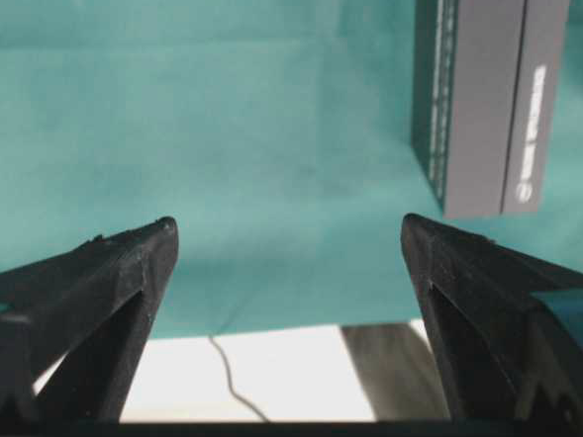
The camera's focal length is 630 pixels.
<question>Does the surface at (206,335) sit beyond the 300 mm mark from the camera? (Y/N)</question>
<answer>Y</answer>
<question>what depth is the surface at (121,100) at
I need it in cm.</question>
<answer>39.0 cm</answer>
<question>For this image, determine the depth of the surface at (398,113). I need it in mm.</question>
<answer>411 mm</answer>
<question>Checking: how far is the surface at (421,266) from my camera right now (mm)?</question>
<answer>136 mm</answer>
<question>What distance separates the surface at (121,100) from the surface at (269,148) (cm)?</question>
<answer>10.0 cm</answer>
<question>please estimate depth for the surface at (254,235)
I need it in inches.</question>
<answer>17.8 in</answer>
